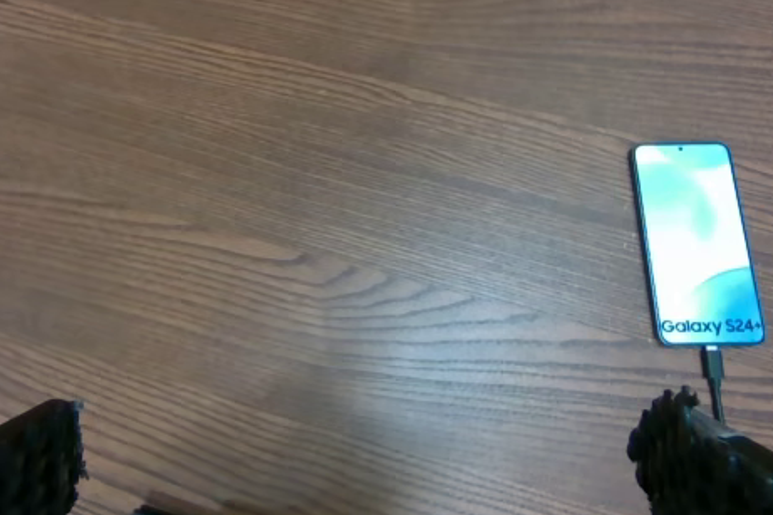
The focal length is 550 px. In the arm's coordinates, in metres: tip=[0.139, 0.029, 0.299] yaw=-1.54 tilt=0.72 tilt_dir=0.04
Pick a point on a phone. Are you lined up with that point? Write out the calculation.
Phone: at (701, 277)
Going straight down, the gripper lands at: (346, 398)
Gap right in the picture ≈ 0.264 m
Gap up in the picture ≈ 0.088 m
Picture right, in the arm's axes = (cos(yaw), sin(yaw)) = (cos(-1.54), sin(-1.54)) = (0.031, -1.000)
Picture up, in the arm's axes = (-sin(yaw), cos(yaw)) = (1.000, 0.031)
Move = gap right * picture right + gap up * picture up = 0.264 * (0.031, -1.000) + 0.088 * (1.000, 0.031) = (0.096, -0.261) m
Target = tip + move = (0.139, 0.029) + (0.096, -0.261) = (0.235, -0.232) m
Distance to move = sqrt(0.096^2 + (-0.261)^2) = 0.278 m
Lined up (within 0.02 m)? 0.278 >= 0.02, so no
